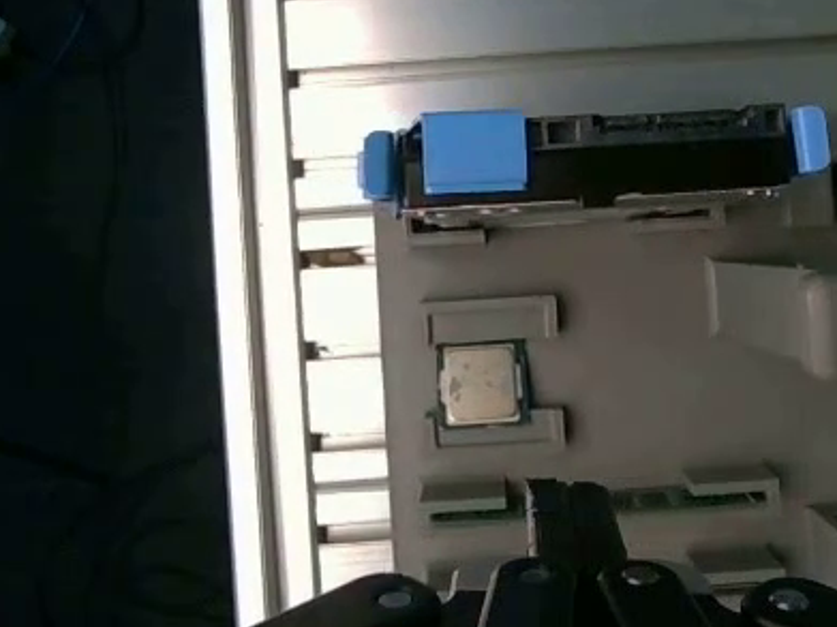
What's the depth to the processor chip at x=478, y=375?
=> 14.0 in.
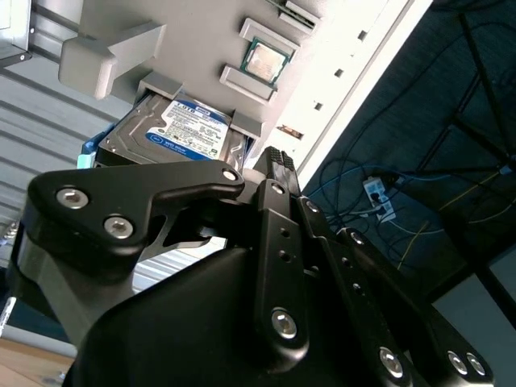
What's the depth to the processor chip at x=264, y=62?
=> 12.3 in.
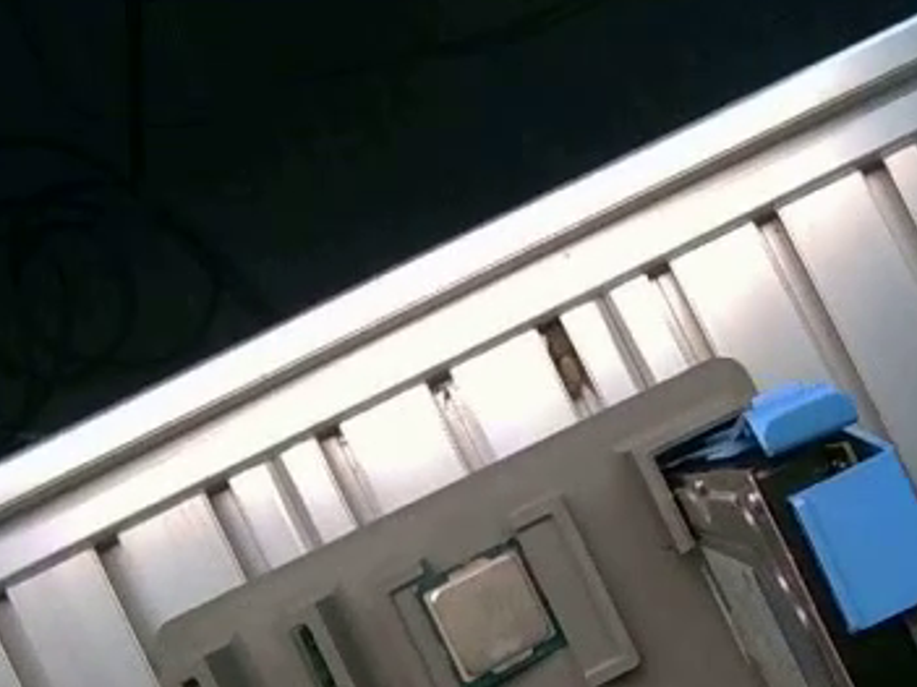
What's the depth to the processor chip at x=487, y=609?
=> 12.6 in.
